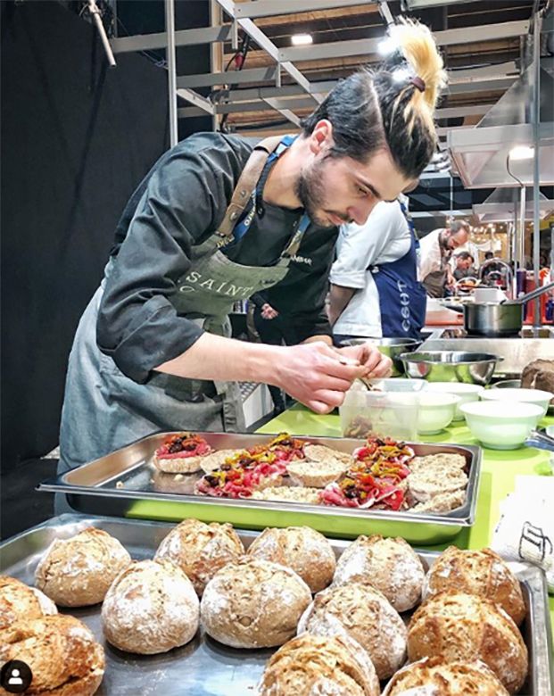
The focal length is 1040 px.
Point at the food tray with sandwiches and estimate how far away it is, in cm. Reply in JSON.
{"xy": [285, 483], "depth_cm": 146.2}
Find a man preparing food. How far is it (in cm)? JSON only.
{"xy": [238, 255], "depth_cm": 175.9}
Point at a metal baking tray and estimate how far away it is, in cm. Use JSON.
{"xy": [177, 497], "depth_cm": 130.5}
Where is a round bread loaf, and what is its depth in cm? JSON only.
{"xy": [469, 635], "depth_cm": 100.4}
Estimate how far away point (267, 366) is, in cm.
152.4
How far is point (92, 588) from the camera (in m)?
1.143
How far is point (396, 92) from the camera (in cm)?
159.4
